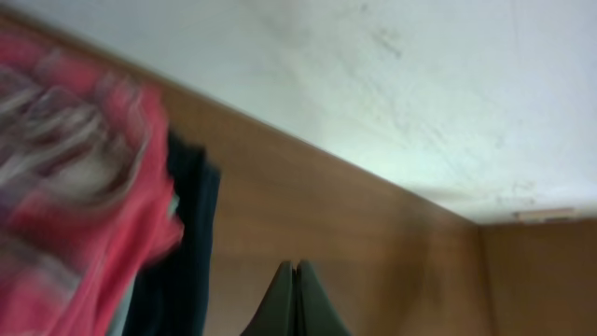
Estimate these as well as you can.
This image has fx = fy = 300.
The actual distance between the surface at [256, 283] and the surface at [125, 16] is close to 25.3 centimetres.
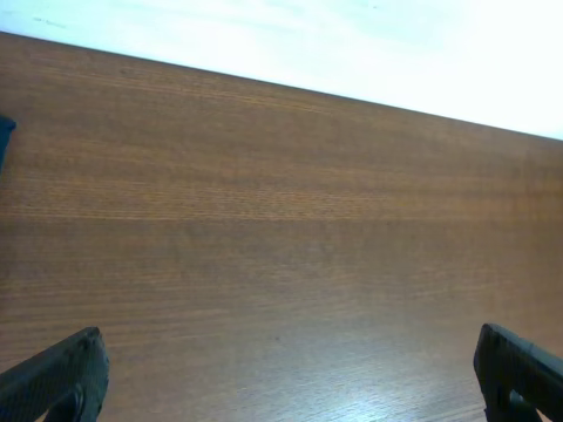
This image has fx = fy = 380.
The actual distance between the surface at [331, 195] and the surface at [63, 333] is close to 28.2 centimetres.
